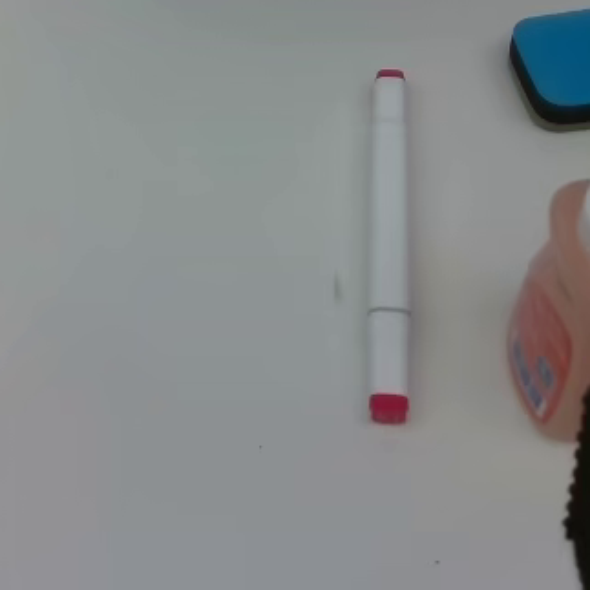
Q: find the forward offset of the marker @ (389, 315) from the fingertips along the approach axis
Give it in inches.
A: 9.2 inches more.
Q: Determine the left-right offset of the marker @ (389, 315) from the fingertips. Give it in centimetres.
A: 7.0 centimetres right.
